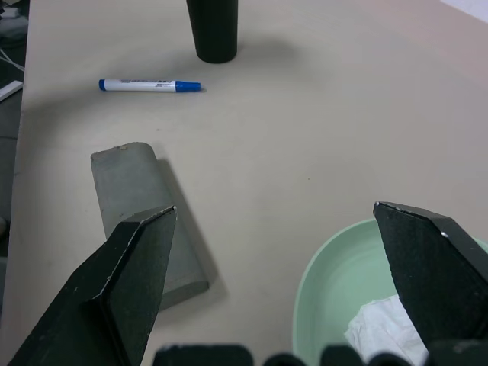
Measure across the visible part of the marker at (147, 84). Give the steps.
Physical span ~ 12.1 cm
Edge pixels: (99, 84), (200, 86)
Apparent span = sqrt((200 - 99)**2 + (86 - 84)**2) = 101 px
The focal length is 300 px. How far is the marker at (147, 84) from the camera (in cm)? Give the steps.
Depth = focal length * physical span / apparent span = 300 * 12.1 / 101 = 35.9 cm
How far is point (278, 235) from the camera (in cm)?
25.2
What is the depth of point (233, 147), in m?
0.314
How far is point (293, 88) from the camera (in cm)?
37.7
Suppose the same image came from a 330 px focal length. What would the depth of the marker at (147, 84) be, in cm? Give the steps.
Depth = focal length * physical span / apparent span = 330 * 12.1 / 101 = 39.5 cm
